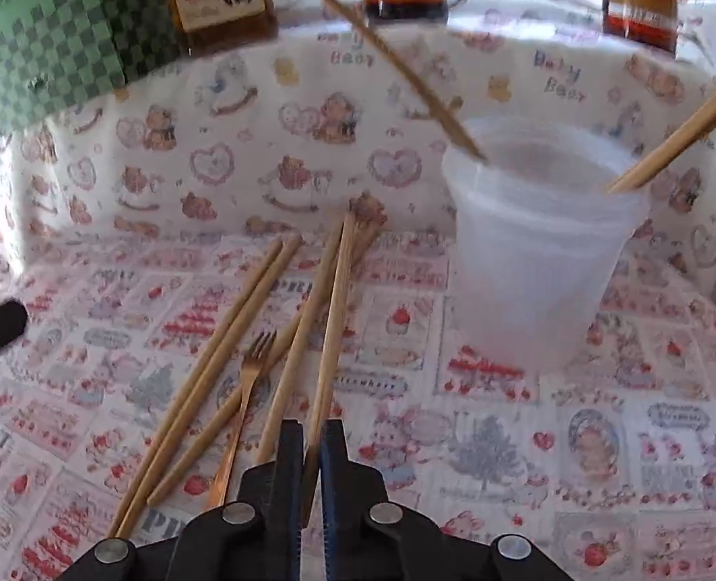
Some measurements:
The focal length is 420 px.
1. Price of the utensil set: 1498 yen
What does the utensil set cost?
1498 yen
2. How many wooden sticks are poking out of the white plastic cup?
There are two wooden sticks poking out of the cup.
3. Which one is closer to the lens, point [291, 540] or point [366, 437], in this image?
point [291, 540]
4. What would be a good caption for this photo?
A black gripper reaches for wooden chopsticks on a pink and white patterned cloth.
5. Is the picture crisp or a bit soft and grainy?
A bit soft and grainy
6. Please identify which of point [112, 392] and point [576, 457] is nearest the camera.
point [576, 457]
